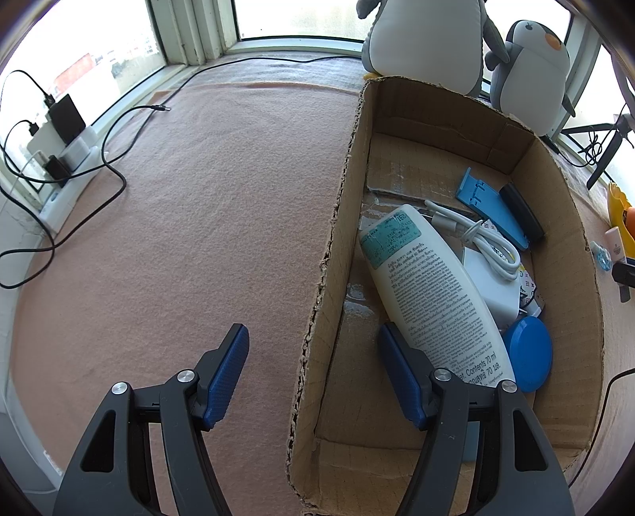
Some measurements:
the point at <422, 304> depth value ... 103 mm
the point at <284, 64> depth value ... 299 mm
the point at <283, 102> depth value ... 232 mm
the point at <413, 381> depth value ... 73 mm
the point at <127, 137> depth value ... 232 mm
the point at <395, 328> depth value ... 107 mm
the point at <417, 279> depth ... 106 mm
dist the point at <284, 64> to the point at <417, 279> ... 394 mm
